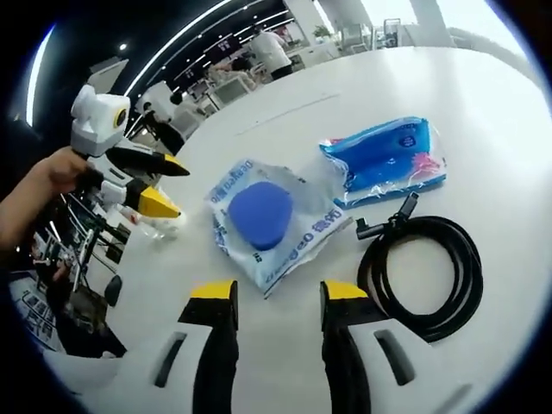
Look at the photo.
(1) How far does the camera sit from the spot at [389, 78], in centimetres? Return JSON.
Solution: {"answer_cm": 32.3}
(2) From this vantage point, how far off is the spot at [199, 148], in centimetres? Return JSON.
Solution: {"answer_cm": 59.4}
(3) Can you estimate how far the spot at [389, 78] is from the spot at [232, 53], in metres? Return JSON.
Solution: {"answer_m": 3.027}
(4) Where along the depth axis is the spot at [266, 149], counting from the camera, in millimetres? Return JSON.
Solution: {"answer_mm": 336}
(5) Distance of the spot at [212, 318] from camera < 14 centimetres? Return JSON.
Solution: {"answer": true}
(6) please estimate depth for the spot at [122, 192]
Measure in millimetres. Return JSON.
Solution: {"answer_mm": 129}
